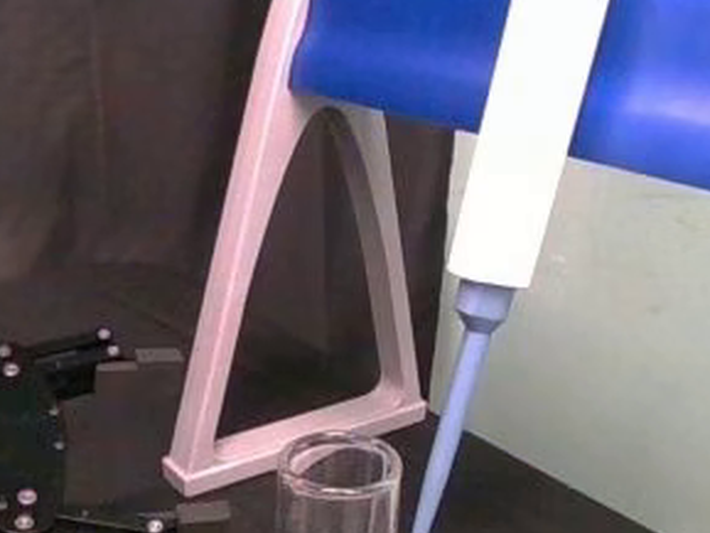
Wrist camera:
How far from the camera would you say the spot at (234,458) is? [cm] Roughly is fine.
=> Roughly 51 centimeters from the viewpoint.
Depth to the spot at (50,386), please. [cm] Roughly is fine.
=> Maybe 36 centimeters.
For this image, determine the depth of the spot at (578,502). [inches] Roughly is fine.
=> Maybe 20 inches.
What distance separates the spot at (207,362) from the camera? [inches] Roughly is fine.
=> I'd estimate 19 inches.
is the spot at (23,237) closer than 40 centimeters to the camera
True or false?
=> False.
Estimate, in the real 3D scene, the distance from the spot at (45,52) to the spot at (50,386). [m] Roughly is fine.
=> Close to 0.44 meters.
